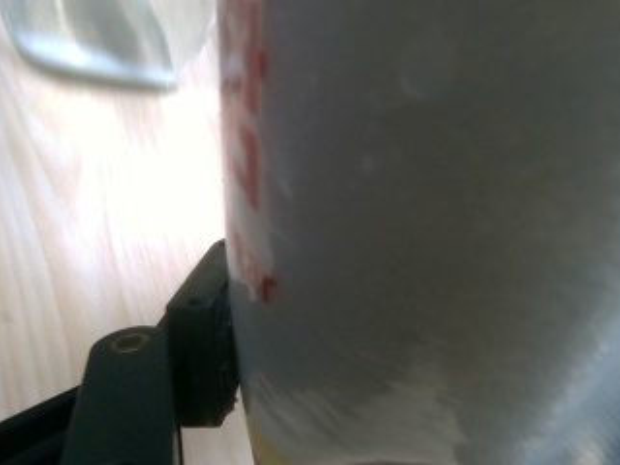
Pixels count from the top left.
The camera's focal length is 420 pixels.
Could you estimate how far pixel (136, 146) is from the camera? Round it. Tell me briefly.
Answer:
Around 18 centimeters.
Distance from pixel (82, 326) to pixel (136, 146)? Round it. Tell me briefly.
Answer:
About 8 centimeters, straight-line.
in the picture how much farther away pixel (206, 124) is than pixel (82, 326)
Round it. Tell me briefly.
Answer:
By about 7 centimeters.
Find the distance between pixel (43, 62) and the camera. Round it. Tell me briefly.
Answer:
I'd estimate 17 centimeters.
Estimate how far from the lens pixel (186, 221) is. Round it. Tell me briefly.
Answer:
I'd estimate 18 centimeters.
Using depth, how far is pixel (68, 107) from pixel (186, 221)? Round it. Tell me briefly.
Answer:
Roughly 6 centimeters.
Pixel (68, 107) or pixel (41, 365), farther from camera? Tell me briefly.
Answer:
Pixel (68, 107) is further away.
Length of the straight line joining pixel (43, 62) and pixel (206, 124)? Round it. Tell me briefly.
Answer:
Close to 7 centimeters.
